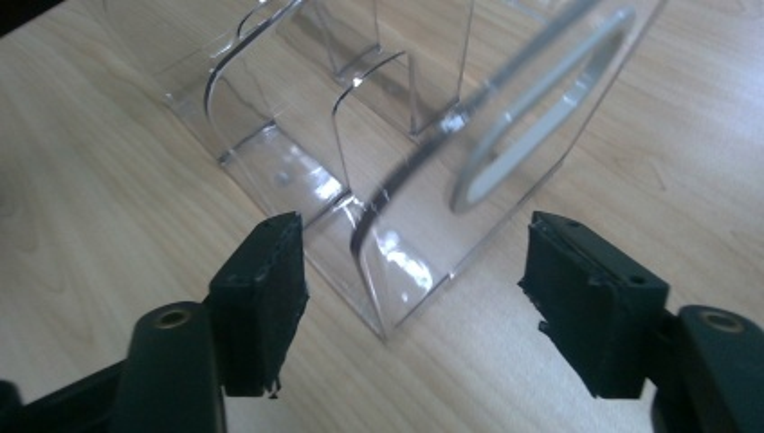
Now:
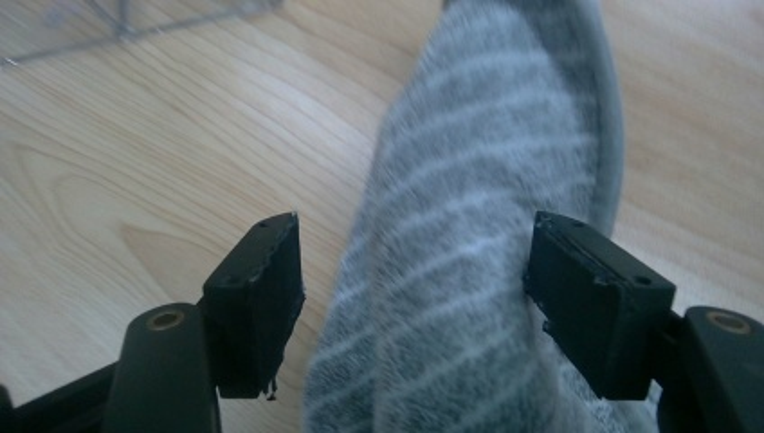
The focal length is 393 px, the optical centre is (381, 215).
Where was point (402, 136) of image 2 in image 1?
out of view
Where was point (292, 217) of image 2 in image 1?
on the gripper
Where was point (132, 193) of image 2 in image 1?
out of view
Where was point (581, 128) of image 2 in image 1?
out of view
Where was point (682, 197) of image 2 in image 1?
out of view
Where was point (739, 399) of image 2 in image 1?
on the gripper
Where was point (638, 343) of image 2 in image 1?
on the gripper
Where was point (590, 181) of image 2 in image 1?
out of view
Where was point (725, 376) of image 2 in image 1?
on the gripper
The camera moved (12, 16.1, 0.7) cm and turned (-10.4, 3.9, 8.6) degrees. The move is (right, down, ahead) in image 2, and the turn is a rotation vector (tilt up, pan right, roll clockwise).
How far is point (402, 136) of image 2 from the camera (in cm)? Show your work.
Match in image 1: out of view, so can't triangulate
Depth ≈ 13.8 cm
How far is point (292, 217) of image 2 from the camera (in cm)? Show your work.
Match in image 1: it moves with the camera, so can't triangulate
Depth ≈ 9.9 cm
